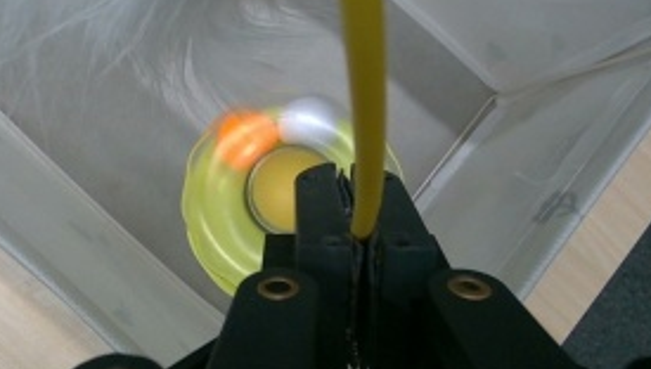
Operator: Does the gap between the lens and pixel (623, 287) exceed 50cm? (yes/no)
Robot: Yes
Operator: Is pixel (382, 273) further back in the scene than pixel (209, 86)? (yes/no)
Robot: No
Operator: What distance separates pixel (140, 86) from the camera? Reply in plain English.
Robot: Roughly 37.3cm.
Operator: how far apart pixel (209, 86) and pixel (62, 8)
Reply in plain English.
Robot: It's about 12.4cm.
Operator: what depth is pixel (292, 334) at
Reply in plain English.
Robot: 6.5cm or so.
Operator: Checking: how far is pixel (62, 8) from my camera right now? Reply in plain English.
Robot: About 37.0cm.
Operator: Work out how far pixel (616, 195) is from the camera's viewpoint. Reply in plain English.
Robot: 42.5cm from the camera.
